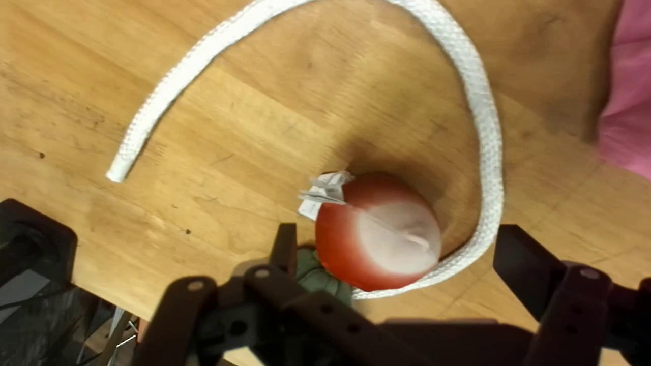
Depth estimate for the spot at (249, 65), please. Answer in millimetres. Approx. 248 mm.
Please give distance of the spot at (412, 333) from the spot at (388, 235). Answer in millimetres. Approx. 130 mm.
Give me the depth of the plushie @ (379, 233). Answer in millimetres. Approx. 220 mm.
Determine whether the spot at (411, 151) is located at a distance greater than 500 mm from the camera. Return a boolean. False
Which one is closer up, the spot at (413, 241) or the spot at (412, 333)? The spot at (412, 333).
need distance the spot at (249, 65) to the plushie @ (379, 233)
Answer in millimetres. Approx. 138 mm.
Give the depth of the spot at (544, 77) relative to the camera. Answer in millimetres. Approx. 216 mm.
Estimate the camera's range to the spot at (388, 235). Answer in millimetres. Approx. 220 mm.
